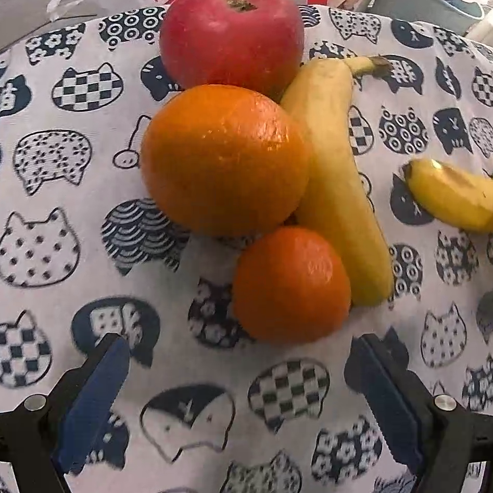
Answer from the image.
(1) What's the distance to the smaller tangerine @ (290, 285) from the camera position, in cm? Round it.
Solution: 11 cm
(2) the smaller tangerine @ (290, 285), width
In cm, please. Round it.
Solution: 5 cm
